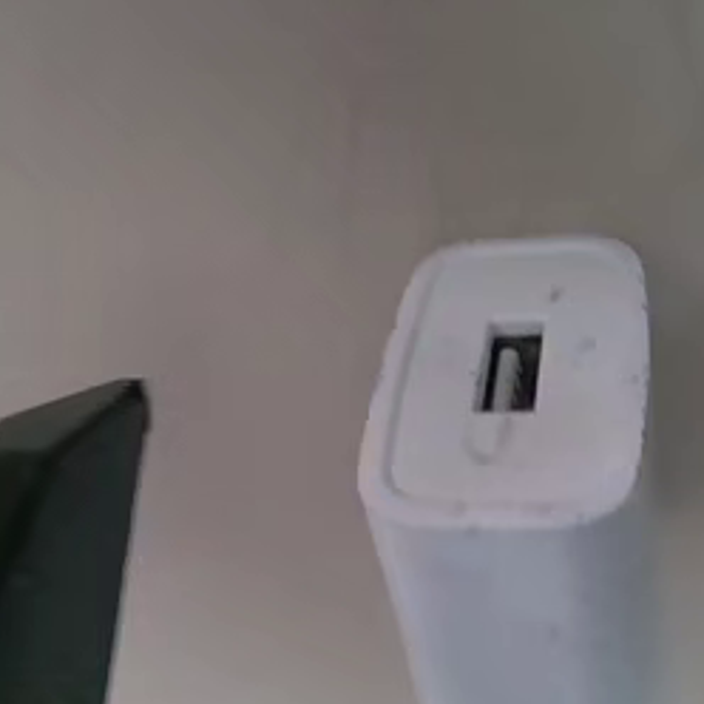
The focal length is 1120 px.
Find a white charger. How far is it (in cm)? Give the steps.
Pixel: (520, 518)
Opposite edges: (373, 537), (642, 537)
Size in pixels = 642 - 373 = 269 px
Physical size: about 2.3 cm
Depth = focal length * physical size / size in pixels = 1120 * 2.3 / 269 = 9.6 cm
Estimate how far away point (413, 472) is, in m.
0.10
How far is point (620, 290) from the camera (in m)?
0.10
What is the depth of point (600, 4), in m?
0.10
